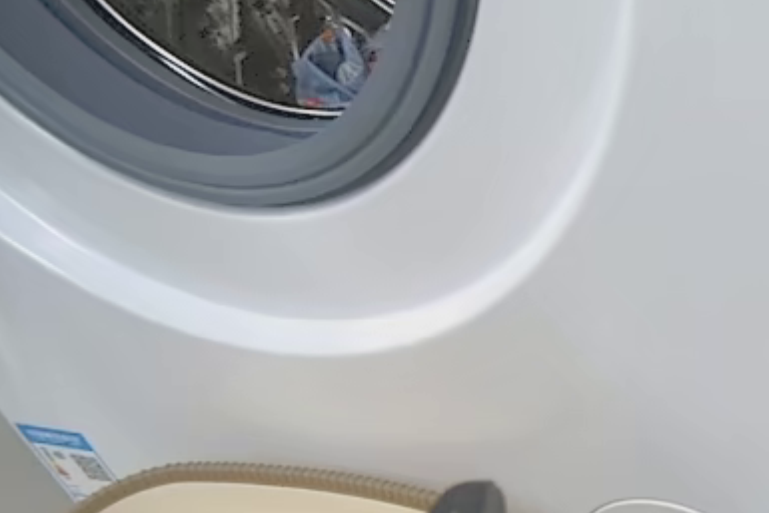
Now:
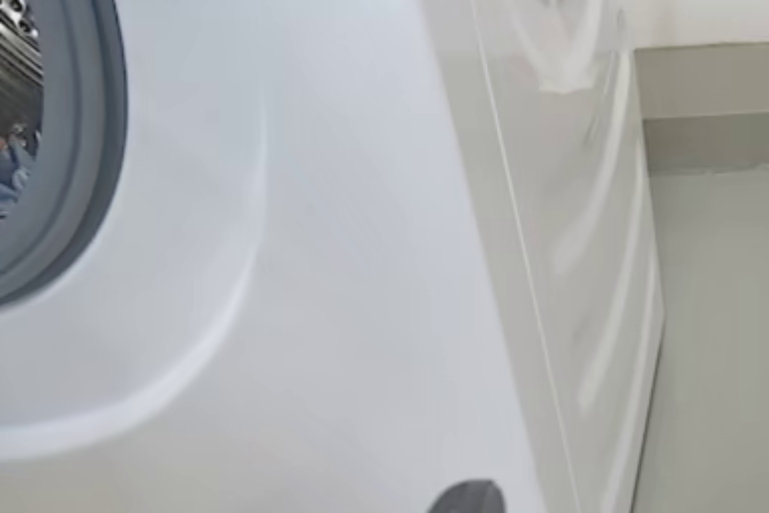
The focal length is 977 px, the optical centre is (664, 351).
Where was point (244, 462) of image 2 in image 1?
[554, 375]
